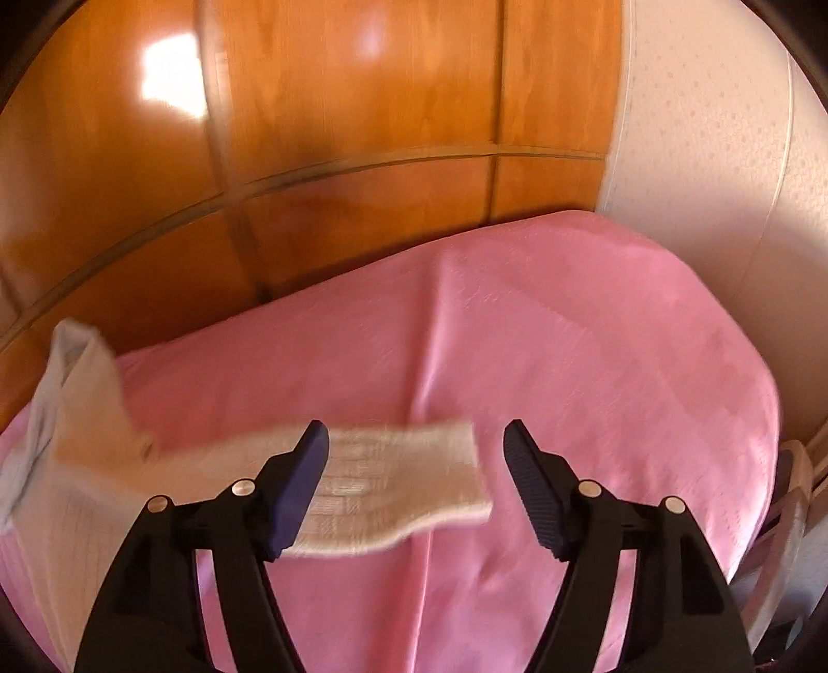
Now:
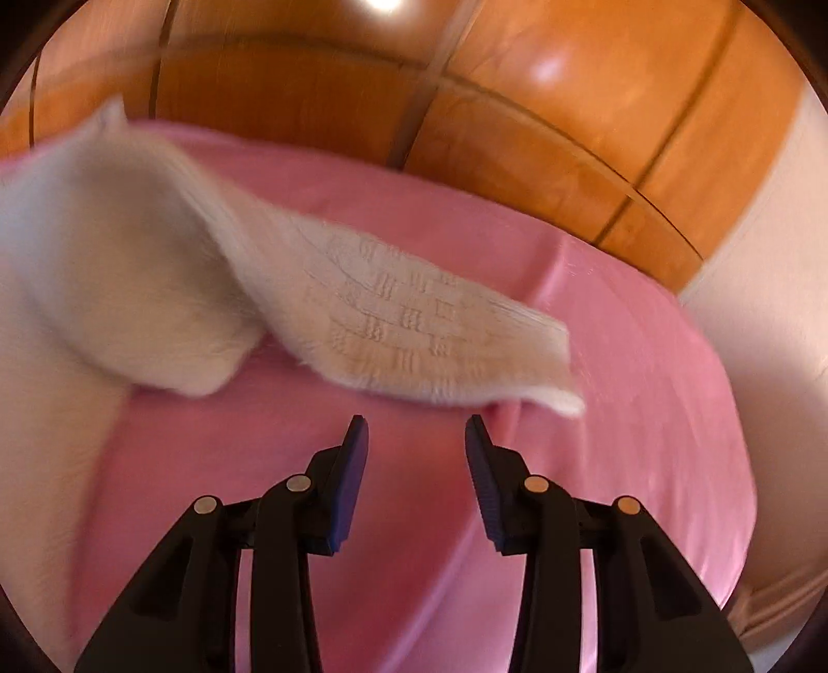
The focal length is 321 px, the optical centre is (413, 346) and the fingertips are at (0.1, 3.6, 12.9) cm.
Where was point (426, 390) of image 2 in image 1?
[345, 548]
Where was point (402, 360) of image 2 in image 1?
[324, 527]
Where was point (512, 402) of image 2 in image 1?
[424, 530]
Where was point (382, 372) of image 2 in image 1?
[310, 542]
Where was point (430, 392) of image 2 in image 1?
[348, 549]
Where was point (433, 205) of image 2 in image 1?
[305, 331]
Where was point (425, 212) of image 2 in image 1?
[300, 347]
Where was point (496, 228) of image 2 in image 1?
[369, 313]
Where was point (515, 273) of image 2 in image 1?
[398, 369]
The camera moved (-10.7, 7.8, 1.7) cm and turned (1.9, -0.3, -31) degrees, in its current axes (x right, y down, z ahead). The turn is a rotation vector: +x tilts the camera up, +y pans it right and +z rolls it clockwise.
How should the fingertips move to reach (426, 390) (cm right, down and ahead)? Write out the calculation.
Same point in image 1: (345, 548)
Lens distortion: too large to triangulate
Depth by eye ≈ 15.7 cm
Right of the camera = (x - centre x) * depth / focal length = (426 - 413) * 15.7 / 321 = 0.6 cm
Down from the camera = (y - centre y) * depth / focal length = (390 - 346) * 15.7 / 321 = 2.2 cm
From the fingertips = (right, down, depth) - fingertips = (0.6, 2.2, 15.7) - (0.1, 3.6, 12.9) = (0.5, -1.4, 2.8) cm
Between the fingers? no
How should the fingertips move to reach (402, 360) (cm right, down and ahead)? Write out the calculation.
Same point in image 1: (324, 527)
Lens distortion: too large to triangulate
Depth by eye ≈ 16.3 cm
Right of the camera = (x - centre x) * depth / focal length = (402 - 413) * 16.3 / 321 = -0.6 cm
Down from the camera = (y - centre y) * depth / focal length = (360 - 346) * 16.3 / 321 = 0.7 cm
From the fingertips = (right, down, depth) - fingertips = (-0.6, 0.7, 16.3) - (0.1, 3.6, 12.9) = (-0.7, -2.9, 3.4) cm
Between the fingers? no
